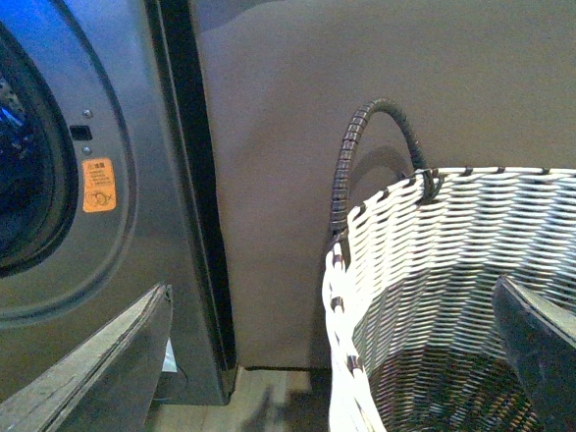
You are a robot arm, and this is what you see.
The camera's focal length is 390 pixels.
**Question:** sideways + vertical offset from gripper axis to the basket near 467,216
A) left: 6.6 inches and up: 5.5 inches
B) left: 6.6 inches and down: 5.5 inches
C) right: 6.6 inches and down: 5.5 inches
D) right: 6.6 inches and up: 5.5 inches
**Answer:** C) right: 6.6 inches and down: 5.5 inches

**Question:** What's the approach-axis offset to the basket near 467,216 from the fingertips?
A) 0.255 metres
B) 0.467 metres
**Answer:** A) 0.255 metres

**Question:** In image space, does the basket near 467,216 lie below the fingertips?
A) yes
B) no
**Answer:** B) no

